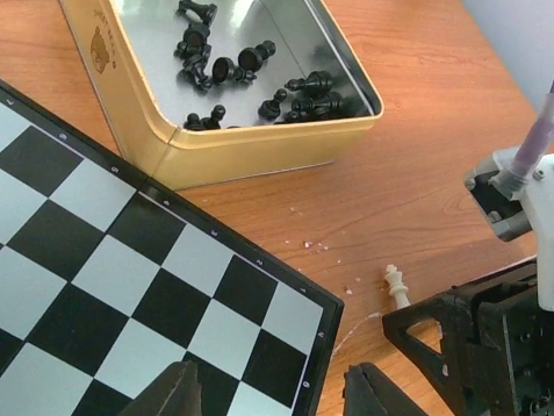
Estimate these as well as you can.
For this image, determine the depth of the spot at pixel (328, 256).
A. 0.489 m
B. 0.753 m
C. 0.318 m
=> C.
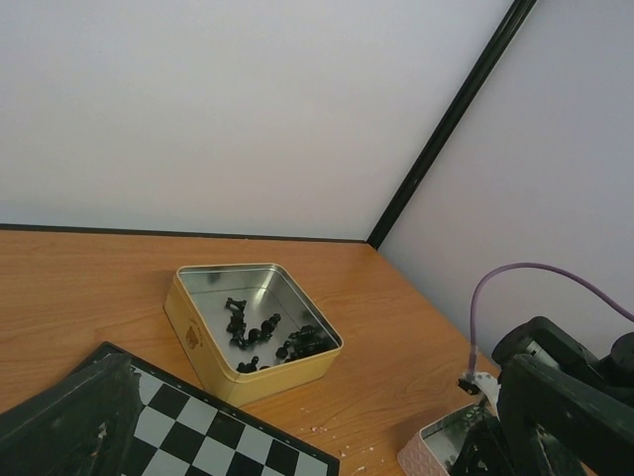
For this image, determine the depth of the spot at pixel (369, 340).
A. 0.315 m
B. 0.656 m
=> B.
